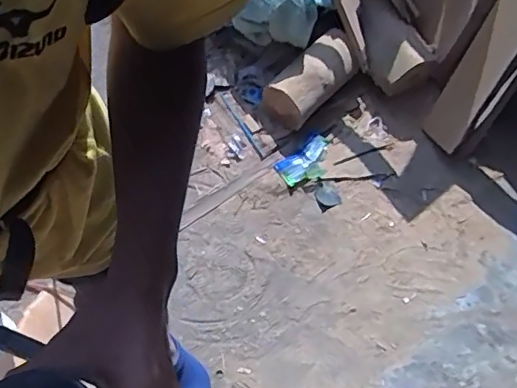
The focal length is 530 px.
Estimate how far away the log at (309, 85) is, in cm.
156.2
